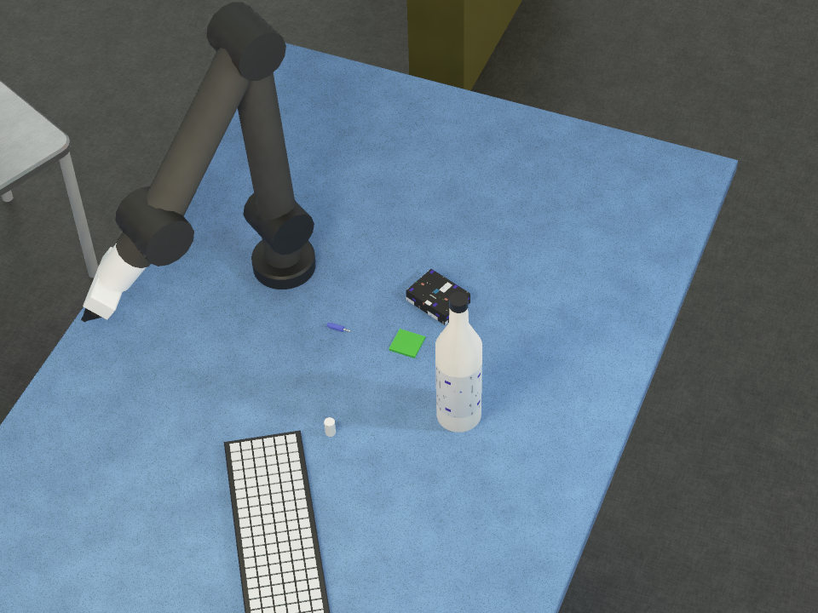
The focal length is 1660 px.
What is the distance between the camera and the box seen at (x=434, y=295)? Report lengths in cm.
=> 297
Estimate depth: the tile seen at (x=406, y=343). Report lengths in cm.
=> 292
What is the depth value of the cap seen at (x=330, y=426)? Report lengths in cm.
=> 278
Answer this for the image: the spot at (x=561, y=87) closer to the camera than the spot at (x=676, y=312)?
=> no
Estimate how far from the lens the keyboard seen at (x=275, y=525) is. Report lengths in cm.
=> 267
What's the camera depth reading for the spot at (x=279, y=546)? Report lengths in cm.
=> 264
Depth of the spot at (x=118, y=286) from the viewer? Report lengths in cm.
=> 270
